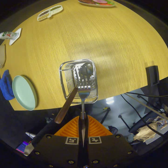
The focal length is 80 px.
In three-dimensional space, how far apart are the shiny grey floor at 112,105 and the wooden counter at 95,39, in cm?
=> 99.1 cm.
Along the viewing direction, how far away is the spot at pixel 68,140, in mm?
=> 57 mm.
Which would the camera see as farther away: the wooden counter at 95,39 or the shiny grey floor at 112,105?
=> The shiny grey floor.
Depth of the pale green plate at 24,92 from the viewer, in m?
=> 0.316 m.
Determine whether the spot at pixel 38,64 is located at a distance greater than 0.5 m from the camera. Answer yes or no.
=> No.
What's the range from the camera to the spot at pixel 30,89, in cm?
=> 30.1 cm.
